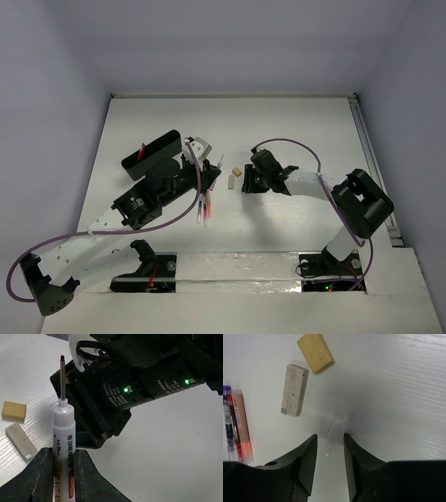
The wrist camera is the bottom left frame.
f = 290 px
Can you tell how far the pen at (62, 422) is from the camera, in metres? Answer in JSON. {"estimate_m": 0.132}
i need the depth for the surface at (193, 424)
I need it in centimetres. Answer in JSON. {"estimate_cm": 49.4}
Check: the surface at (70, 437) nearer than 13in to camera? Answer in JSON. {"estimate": true}
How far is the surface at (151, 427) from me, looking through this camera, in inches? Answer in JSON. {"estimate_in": 18.5}
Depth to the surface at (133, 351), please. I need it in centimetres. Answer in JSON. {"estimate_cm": 24.2}
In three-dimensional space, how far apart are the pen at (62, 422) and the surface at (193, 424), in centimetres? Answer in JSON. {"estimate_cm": 39.3}
